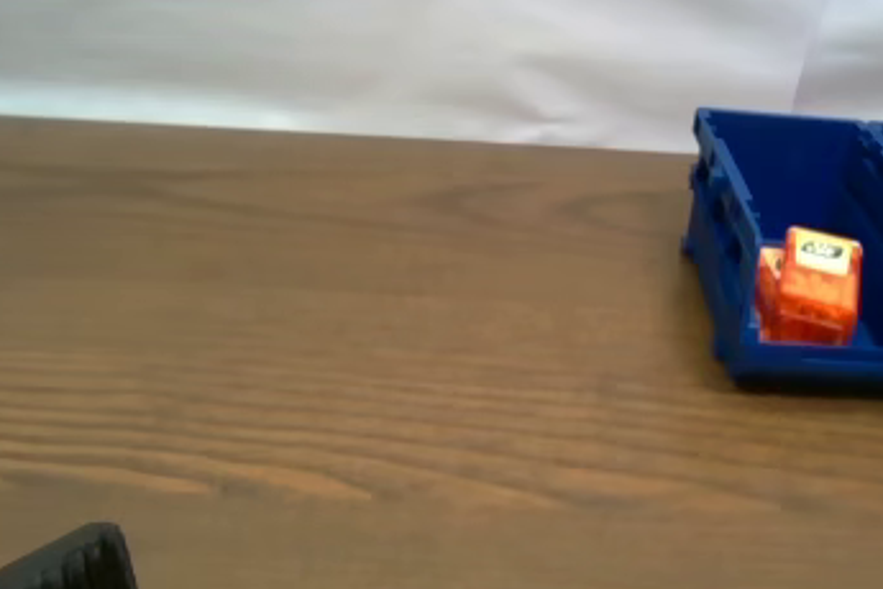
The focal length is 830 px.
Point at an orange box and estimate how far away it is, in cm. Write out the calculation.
Location: (817, 300)
Opposite edges: (778, 282), (857, 291)
Size in the image = √((857 − 778)² + (291 − 282)²) = 80 px
True size ≈ 3.6 cm
Depth = focal length × true size ÷ size in the image = 830 × 3.6 ÷ 80 = 37.4 cm
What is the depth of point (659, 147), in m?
0.62
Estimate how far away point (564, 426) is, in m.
0.37
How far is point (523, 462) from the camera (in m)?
0.35
